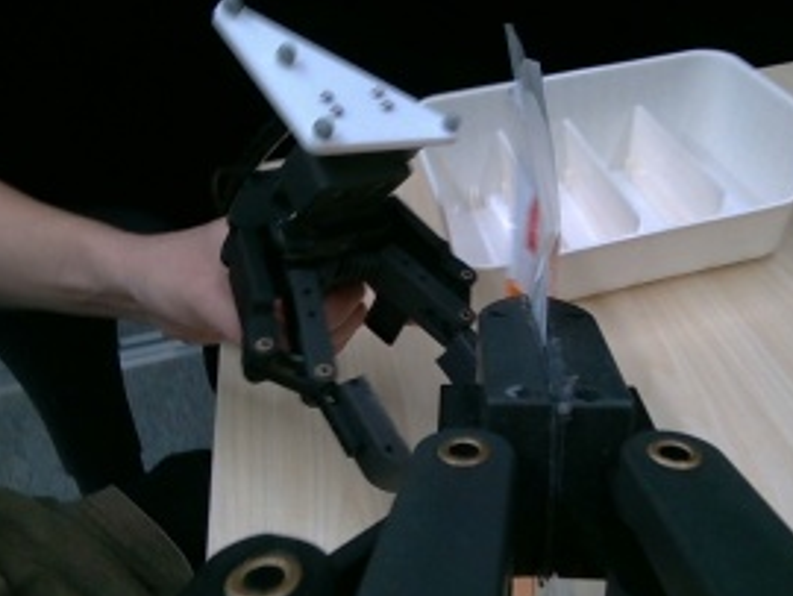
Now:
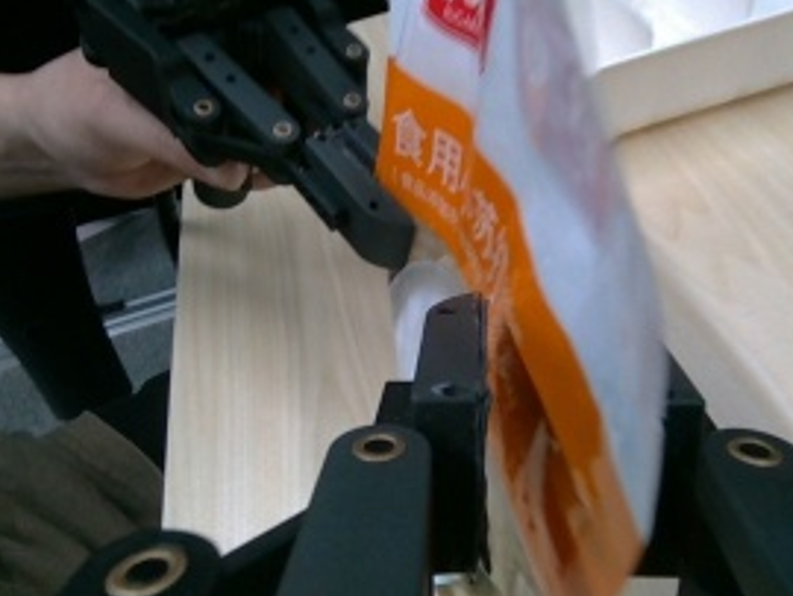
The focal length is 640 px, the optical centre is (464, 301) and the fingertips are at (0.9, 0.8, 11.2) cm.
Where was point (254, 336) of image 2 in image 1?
[286, 447]
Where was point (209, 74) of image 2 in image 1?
[299, 306]
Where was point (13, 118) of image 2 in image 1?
[118, 276]
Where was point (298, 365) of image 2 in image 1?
[323, 478]
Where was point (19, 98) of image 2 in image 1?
[127, 261]
